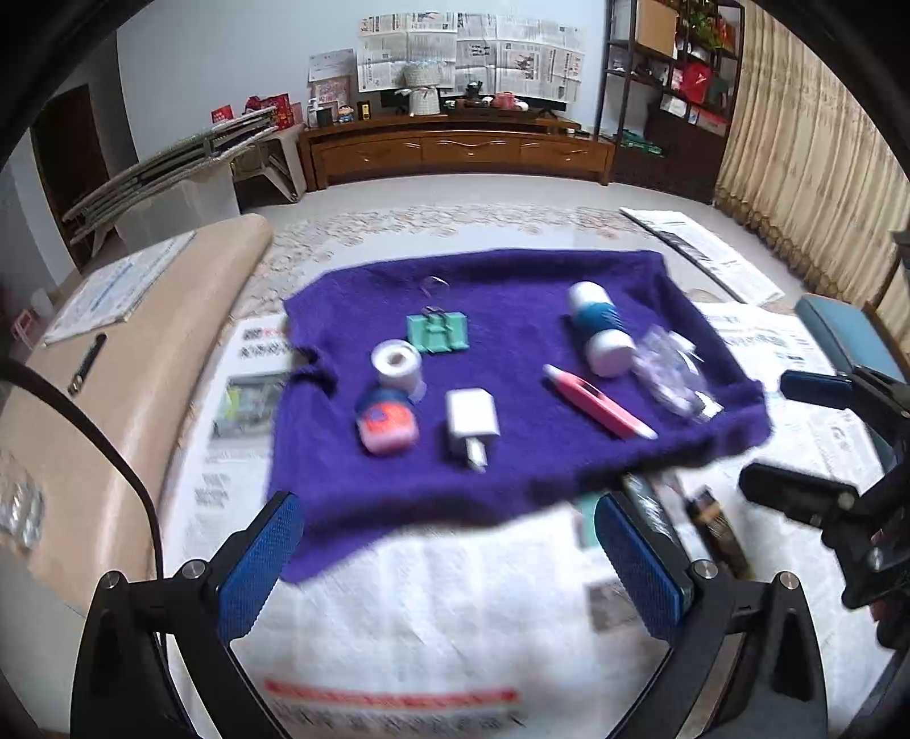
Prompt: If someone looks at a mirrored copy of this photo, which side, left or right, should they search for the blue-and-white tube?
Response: left

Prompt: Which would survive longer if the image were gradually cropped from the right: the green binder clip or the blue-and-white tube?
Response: the green binder clip

